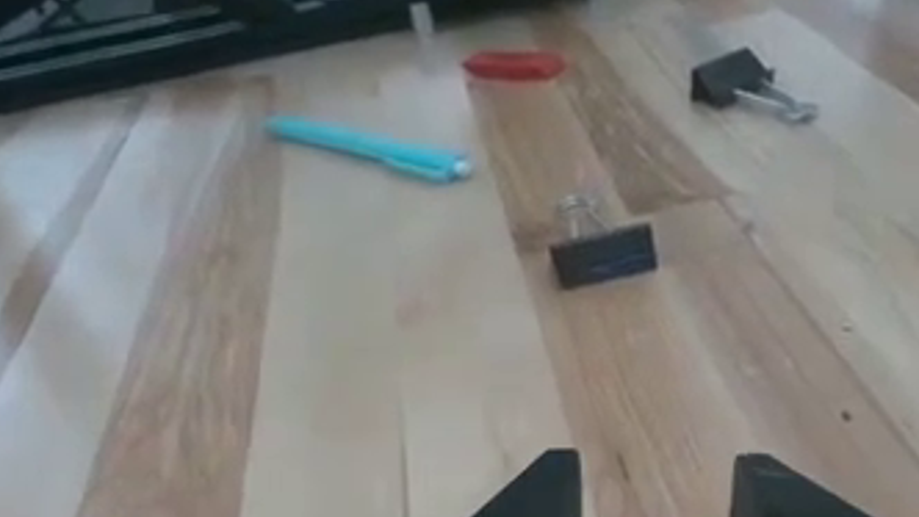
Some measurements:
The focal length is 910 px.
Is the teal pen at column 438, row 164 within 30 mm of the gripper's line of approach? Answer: No.
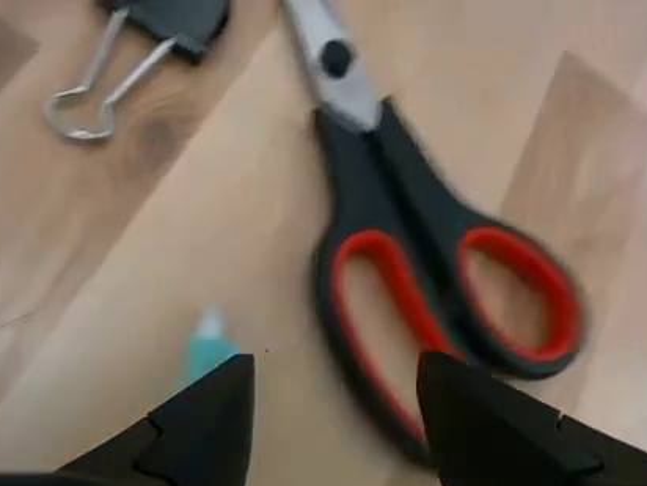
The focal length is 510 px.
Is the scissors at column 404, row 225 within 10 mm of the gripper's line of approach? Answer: No.
